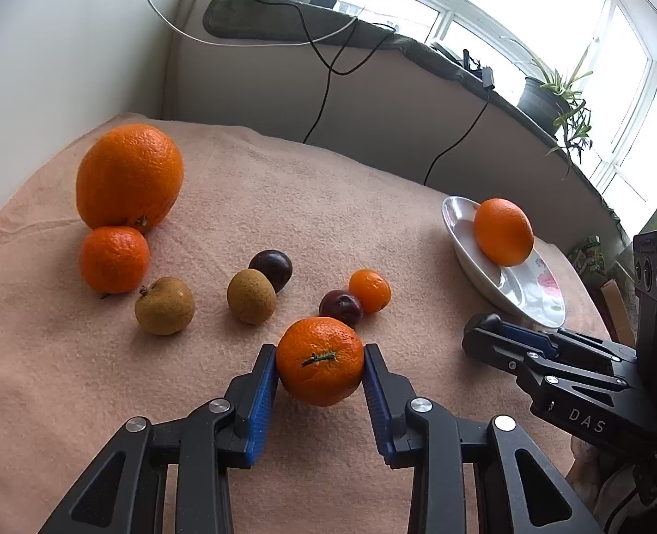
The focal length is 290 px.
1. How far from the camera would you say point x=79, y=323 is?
4 inches
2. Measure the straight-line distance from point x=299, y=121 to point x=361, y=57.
6 inches
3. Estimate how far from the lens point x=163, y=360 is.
4 inches
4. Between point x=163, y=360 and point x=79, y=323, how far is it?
2 inches
